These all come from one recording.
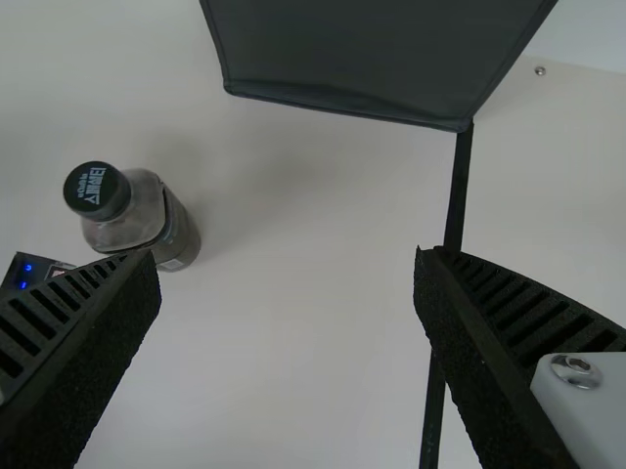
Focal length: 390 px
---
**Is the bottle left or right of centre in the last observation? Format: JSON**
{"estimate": "left"}

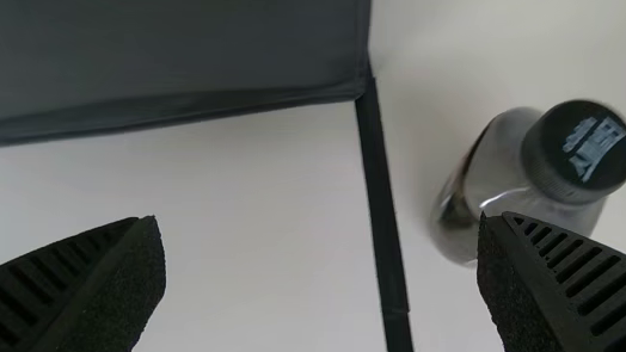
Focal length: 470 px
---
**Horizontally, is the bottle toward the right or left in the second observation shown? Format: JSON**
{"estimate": "right"}

